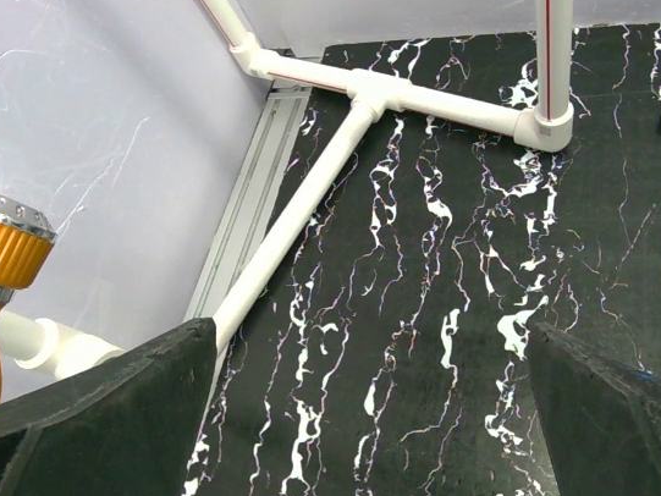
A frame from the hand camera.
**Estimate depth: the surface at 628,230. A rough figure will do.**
Looks like 42 centimetres.

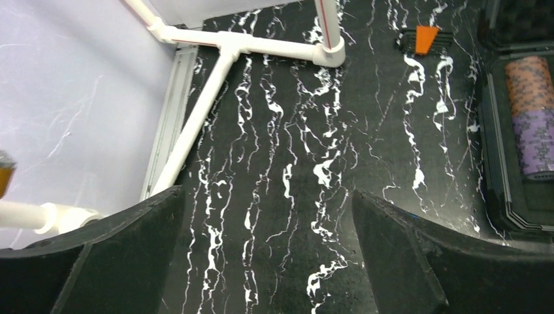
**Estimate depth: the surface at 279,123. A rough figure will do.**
Looks like 46 centimetres.

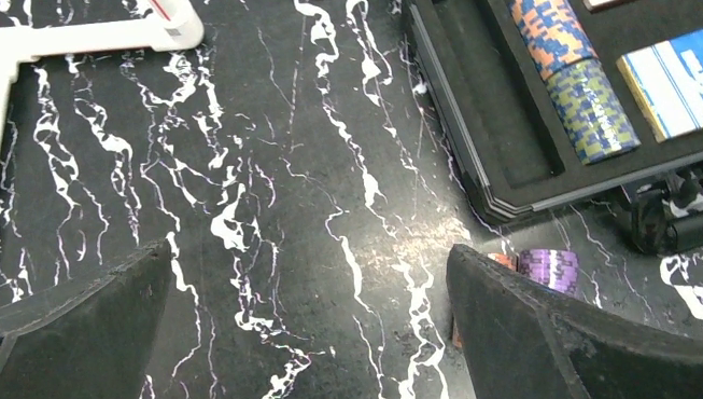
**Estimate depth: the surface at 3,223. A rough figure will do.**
Looks like 41 centimetres.

